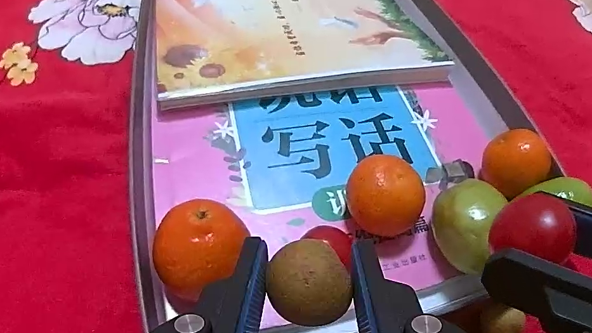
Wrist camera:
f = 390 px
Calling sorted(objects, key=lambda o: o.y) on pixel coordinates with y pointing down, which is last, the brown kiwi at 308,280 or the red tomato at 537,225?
the brown kiwi
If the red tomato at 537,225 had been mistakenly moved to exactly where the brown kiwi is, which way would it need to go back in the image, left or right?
right
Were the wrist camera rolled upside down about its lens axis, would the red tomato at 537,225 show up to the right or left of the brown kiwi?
left
